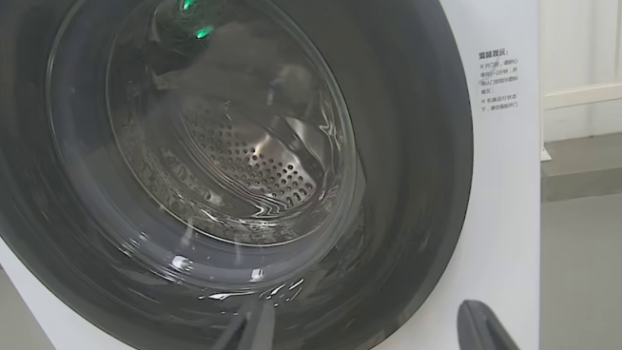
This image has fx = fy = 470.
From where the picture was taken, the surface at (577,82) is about 1252 millimeters away.
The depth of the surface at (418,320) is 471 millimeters.
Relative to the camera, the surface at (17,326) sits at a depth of 1225 millimeters.
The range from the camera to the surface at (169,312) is 503 millimeters.
